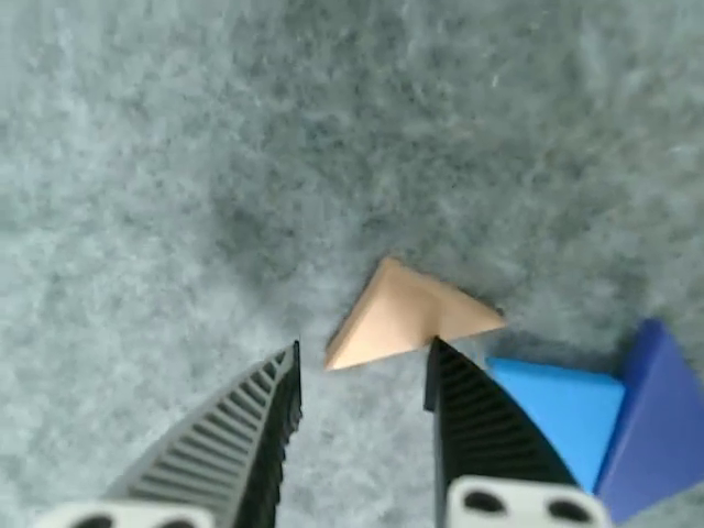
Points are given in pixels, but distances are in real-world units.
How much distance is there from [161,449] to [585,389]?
0.374 feet

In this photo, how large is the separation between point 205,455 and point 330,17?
3.79 inches

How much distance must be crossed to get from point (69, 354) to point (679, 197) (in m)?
0.174

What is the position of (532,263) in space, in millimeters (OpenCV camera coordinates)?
(51, 1, 133)

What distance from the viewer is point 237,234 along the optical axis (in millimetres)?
137

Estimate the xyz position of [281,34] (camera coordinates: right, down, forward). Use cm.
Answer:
(-1.4, -5.3, 11.8)

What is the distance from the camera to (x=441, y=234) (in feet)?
0.436

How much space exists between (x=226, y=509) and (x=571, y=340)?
110mm

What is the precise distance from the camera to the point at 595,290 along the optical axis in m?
0.137

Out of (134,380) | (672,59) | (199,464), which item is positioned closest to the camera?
(199,464)

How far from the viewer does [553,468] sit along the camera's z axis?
0.081 m

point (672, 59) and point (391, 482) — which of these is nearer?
point (672, 59)

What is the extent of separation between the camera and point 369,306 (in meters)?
0.134

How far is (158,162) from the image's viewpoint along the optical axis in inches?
5.11

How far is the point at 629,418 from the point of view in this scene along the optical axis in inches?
5.61

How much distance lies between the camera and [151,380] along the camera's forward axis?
0.155m

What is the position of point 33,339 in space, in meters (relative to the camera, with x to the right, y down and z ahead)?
(-0.091, 0.024, 0.149)

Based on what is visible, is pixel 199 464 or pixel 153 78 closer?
pixel 199 464

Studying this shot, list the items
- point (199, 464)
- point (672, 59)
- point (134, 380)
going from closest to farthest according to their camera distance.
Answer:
1. point (199, 464)
2. point (672, 59)
3. point (134, 380)

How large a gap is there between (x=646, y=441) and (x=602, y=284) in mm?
50

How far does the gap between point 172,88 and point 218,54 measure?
0.014 metres

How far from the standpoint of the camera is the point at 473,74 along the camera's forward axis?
119mm
